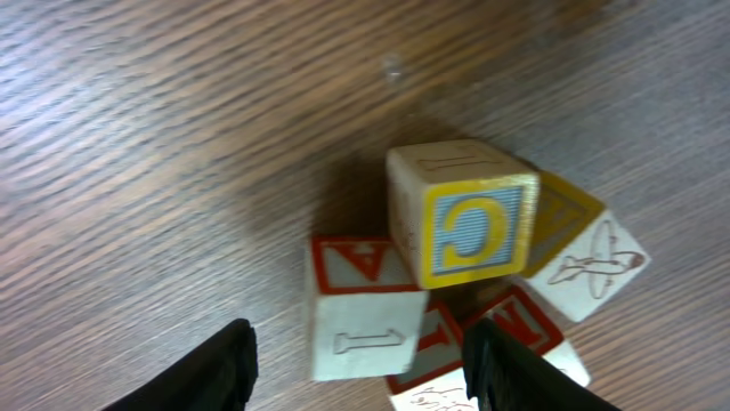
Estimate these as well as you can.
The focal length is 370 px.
From the end effector fingertips to the yellow cube @ (462, 195) it is 4.4 cm.
In the plane at right angles to the fingers, the tool must move to align with the red-and-white cube @ (366, 298) by 0.1 cm right and 1.1 cm up.
Judging by eye, the red-and-white cube @ (366, 298) is 9.2 cm from the camera.
